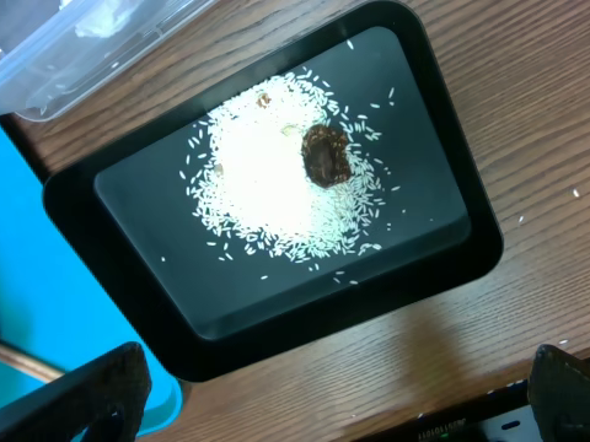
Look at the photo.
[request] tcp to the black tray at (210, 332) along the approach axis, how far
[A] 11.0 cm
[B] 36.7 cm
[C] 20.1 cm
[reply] [C] 20.1 cm
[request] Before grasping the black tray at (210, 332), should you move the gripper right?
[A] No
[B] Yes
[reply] [A] No
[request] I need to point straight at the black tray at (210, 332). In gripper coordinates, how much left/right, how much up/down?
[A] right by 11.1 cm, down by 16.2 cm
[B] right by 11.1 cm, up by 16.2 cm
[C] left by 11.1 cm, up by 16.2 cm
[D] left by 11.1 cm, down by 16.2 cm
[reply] [D] left by 11.1 cm, down by 16.2 cm
